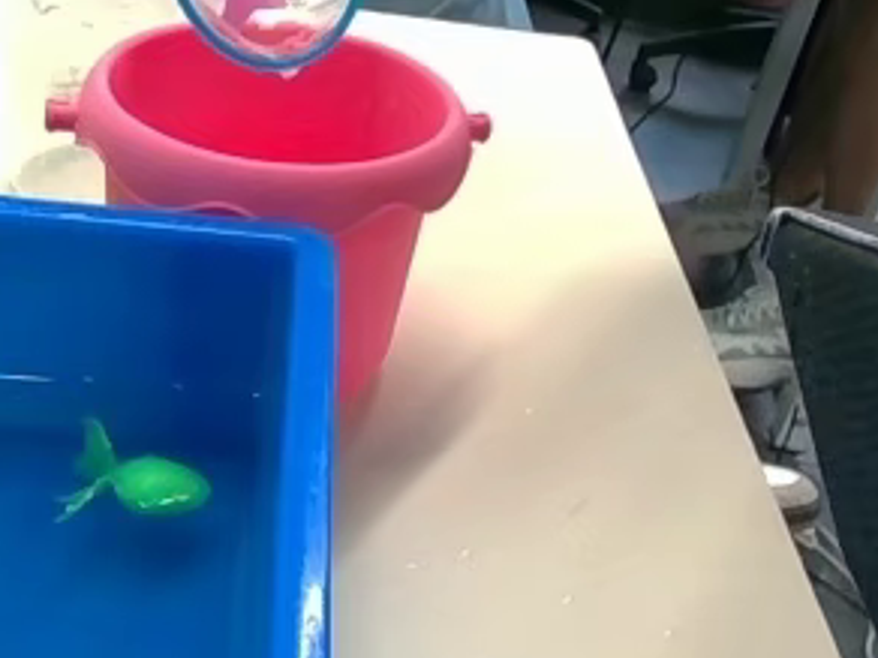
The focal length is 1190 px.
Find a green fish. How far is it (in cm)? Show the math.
Position in the image: (151, 485)
Opposite edges: (80, 471), (202, 504)
Size in pixels = sqrt((202 - 80)**2 + (504 - 471)**2) = 126 px
True size ~ 3.4 cm
Distance from the camera = focal length * true size / size in pixels = 1190 * 3.4 / 126 = 32.1 cm
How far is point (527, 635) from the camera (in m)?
0.304
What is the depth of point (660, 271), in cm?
45.8
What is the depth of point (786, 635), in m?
0.318
